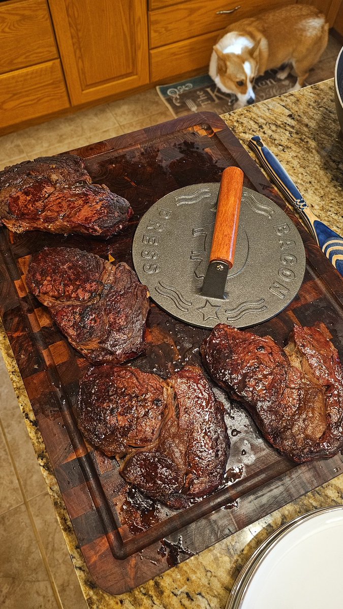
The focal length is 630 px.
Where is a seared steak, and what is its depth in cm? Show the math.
Pixel: (183, 445)
Endpoints: (163, 502), (206, 380)
Span in pixels = √((206 - 163)² + (502 - 380)²) = 129 px
Real span ≈ 14.1 cm
Distance = focal length · real span / span in pixels = 630 · 14.1 / 129 = 68.9 cm
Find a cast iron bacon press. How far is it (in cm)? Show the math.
Pixel: (219, 255)
Endpoints: (135, 236), (303, 271)
Span in pixels = √((303 - 135)² + (271 - 236)²) = 172 px
Real span ≈ 21.4 cm
Distance = focal length · real span / span in pixels = 630 · 21.4 / 172 = 78.4 cm
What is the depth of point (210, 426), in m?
0.700
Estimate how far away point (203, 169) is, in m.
0.872
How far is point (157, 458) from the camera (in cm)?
68.7
